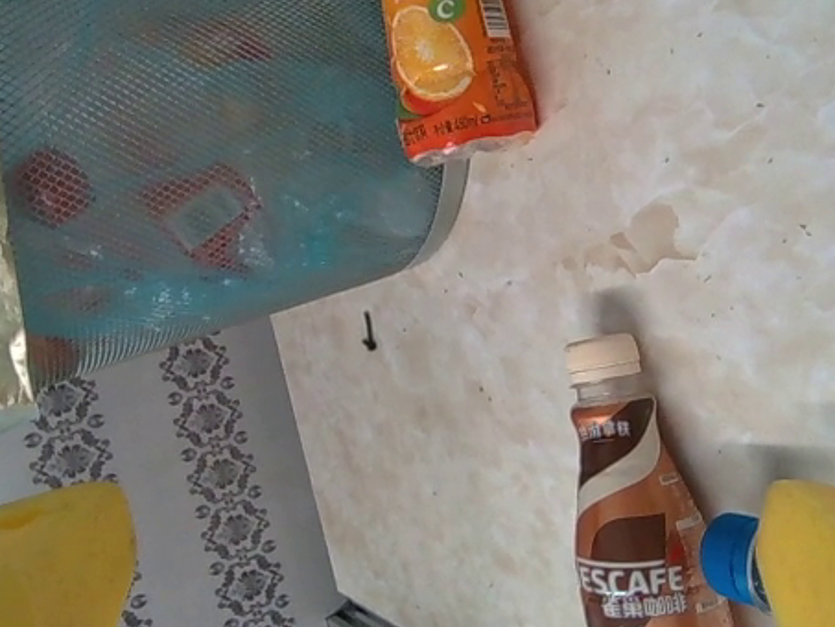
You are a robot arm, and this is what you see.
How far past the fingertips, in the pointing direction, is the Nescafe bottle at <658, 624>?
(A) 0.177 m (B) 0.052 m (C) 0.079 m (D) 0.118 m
D

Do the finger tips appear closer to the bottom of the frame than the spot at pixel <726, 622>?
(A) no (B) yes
A

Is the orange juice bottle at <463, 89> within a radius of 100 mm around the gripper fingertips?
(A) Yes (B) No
B

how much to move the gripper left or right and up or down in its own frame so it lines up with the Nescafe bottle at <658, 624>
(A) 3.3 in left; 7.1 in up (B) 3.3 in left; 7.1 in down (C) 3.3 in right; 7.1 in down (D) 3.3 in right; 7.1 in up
C

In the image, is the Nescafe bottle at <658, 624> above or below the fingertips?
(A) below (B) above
A

